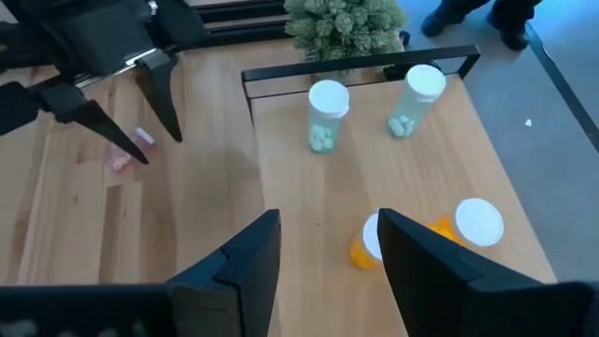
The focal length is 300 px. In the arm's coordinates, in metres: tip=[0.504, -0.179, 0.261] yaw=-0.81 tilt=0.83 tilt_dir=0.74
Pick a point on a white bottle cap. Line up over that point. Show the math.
White bottle cap: at (329, 93)
Spot straight below the gripper: (317, 270)
Error right in the picture ≈ 0.006 m
Error up in the picture ≈ 0.099 m
Picture right, in the arm's axes = (cos(yaw), sin(yaw)) = (cos(-0.81), sin(-0.81)) = (0.689, -0.724)
Picture up, in the arm's axes = (-sin(yaw), cos(yaw)) = (0.724, 0.689)
Move = error right × picture right + error up × picture up = 0.006 × (0.689, -0.724) + 0.099 × (0.724, 0.689) = (0.076, 0.064) m
Target = tip + move = (0.504, -0.179) + (0.076, 0.064) = (0.580, -0.115) m
Distance to move = √(0.076² + 0.064²) = 0.099 m
Lined up before moving (within 0.02 m)? 0.099 ≥ 0.02, so no
